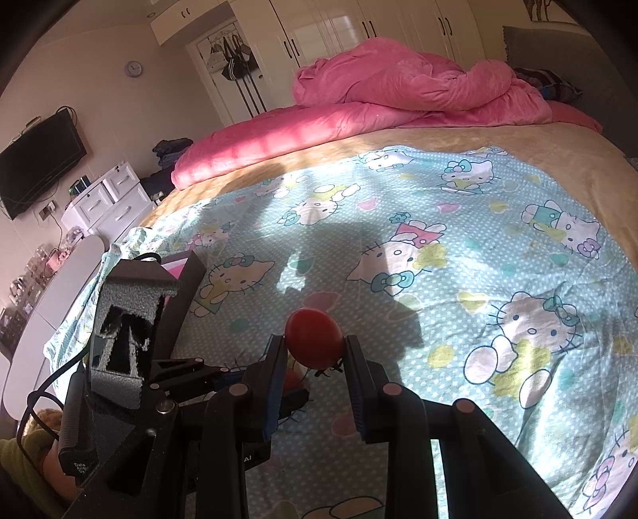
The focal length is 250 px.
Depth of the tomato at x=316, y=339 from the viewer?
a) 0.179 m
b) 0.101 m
b)
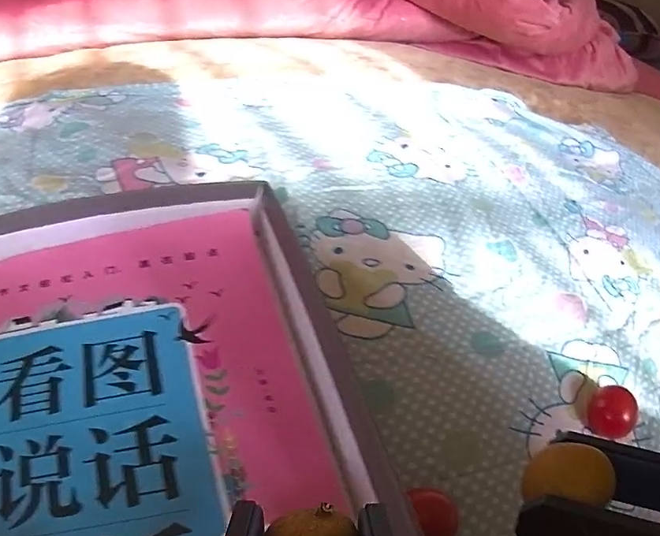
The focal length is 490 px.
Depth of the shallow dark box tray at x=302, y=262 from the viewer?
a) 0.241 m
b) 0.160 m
a)
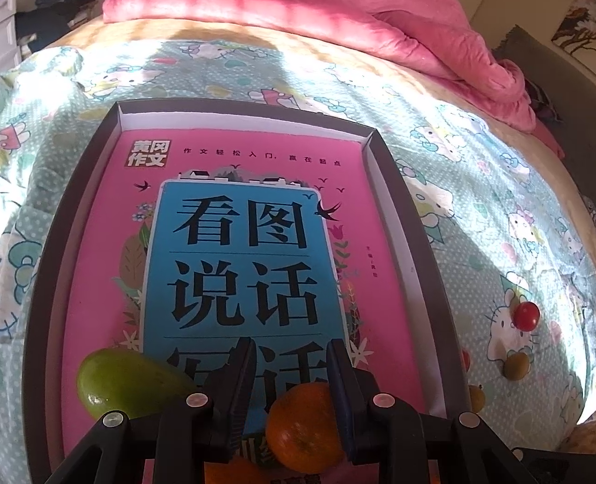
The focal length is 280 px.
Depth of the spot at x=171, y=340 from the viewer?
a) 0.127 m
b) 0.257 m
a)
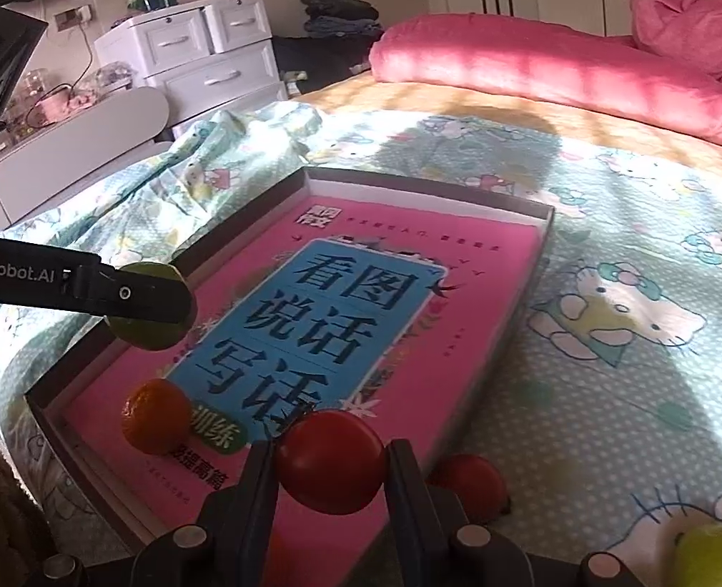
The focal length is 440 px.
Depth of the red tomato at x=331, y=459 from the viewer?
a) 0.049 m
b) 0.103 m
b)
